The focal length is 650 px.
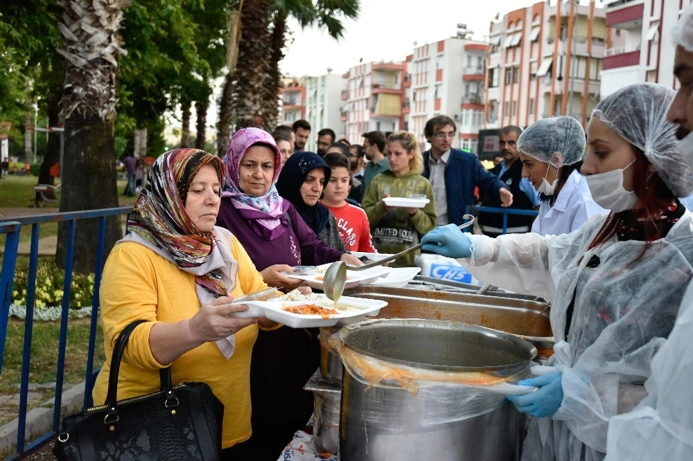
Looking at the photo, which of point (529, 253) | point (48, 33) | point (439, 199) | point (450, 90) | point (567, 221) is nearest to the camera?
point (529, 253)

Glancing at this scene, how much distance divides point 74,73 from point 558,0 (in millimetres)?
43789

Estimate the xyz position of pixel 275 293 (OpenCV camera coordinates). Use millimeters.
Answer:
(-270, 238, 2453)

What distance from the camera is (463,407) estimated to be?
1710 millimetres

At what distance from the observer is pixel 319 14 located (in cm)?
1564

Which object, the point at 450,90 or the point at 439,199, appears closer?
the point at 439,199

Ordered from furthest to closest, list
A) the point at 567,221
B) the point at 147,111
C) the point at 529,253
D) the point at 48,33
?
the point at 147,111 > the point at 48,33 > the point at 567,221 > the point at 529,253

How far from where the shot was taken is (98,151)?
25.7 ft

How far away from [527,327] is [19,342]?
4.80 metres

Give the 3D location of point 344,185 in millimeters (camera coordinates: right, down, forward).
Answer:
(-13, -340, 4914)

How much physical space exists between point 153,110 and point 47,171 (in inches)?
179

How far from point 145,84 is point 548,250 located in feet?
46.6

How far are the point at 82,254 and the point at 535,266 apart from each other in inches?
251

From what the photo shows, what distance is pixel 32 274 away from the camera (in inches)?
132

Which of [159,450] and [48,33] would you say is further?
[48,33]

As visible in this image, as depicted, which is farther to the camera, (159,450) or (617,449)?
(159,450)

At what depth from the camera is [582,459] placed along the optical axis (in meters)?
1.83

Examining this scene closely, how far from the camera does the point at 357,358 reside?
5.89 feet

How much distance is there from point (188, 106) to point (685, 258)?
2459 cm

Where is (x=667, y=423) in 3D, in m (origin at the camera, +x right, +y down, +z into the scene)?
(0.74, 0.44, 1.49)

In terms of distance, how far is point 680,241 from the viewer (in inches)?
69.3

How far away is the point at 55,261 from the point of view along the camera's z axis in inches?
316

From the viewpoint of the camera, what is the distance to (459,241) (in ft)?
8.17
